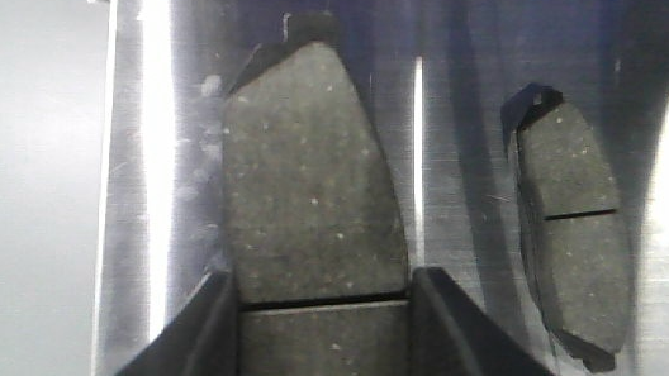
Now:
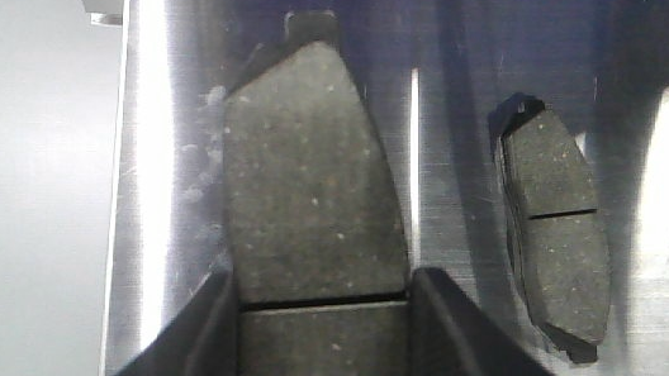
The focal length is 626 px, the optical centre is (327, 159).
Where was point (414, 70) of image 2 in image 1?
[420, 59]
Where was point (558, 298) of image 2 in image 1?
[574, 304]
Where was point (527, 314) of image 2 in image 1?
[541, 320]
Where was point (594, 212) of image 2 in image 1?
[615, 212]
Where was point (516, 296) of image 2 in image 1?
[528, 301]
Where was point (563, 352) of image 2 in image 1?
[579, 360]
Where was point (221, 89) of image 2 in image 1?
[216, 79]
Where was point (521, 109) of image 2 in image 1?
[537, 101]
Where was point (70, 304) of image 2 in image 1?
[68, 286]
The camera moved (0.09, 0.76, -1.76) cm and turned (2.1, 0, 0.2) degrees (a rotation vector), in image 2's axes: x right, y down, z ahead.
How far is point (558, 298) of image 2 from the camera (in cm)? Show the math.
Same point in image 1: (574, 304)
Lens distortion: small
Without the rotation = (574, 304) rotated by (-2.1, 0, -0.2) degrees = (577, 328)
Parallax in y = 328 - 298 = 30 px
Pixels from centre = 328 - 159 = 169 px
Depth = (focal length * move down - pixels from centre * move ahead) / parallax = (626 * 0.76 - 169 * (-1.76)) / 30 = (475.76 - (-297.44)) / 30 = 773.2 / 30 = 25.8 cm
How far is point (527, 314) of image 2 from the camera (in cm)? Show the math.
Same point in image 1: (541, 320)
Lens distortion: small
Without the rotation = (541, 320) rotated by (-2.1, 0, -0.2) degrees = (544, 344)
Parallax in y = 344 - 314 = 30 px
Pixels from centre = 344 - 159 = 185 px
Depth = (focal length * move down - pixels from centre * move ahead) / parallax = (626 * 0.76 - 185 * (-1.76)) / 30 = (475.76 - (-325.6)) / 30 = 801.36 / 30 = 26.7 cm
